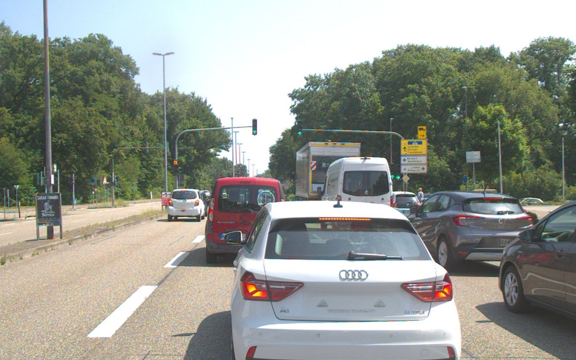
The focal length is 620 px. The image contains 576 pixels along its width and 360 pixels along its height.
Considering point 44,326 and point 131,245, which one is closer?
point 44,326

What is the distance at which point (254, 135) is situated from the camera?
4730 cm

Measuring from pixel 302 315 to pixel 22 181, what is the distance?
253 ft

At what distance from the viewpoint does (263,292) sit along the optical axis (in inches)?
171

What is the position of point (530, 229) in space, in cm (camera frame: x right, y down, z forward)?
(295, 57, 763)

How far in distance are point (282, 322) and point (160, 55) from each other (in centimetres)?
3987

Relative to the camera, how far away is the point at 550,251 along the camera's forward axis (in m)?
7.22

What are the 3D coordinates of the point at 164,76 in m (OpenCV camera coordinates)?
(-8.40, -6.71, 42.08)

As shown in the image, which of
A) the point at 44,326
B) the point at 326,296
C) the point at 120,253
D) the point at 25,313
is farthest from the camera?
the point at 120,253

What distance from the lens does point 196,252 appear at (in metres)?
15.1

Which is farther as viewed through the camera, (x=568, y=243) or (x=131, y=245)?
(x=131, y=245)

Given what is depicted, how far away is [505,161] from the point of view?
157ft

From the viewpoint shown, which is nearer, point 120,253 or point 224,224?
point 224,224

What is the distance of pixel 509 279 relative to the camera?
845 centimetres

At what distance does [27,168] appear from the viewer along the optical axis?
246ft

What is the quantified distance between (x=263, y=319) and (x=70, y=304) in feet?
15.7

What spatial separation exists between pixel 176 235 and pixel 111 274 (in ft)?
31.7

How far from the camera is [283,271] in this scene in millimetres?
4292

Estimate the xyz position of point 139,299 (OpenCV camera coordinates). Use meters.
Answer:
(-2.09, 1.59, 8.64)

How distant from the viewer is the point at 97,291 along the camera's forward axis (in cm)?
914

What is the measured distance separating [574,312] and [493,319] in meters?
1.05

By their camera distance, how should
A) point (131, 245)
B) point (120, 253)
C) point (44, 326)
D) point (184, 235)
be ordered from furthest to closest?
point (184, 235), point (131, 245), point (120, 253), point (44, 326)

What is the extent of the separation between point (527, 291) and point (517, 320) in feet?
1.63
